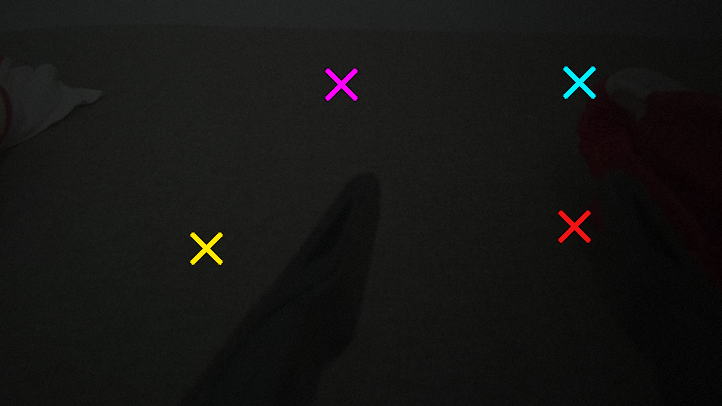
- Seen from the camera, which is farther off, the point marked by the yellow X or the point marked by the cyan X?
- the point marked by the cyan X
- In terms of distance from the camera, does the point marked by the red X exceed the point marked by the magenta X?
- no
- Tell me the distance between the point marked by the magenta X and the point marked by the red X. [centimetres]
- approx. 16.6 cm
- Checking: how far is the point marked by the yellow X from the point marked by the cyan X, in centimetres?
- approx. 21.8 cm
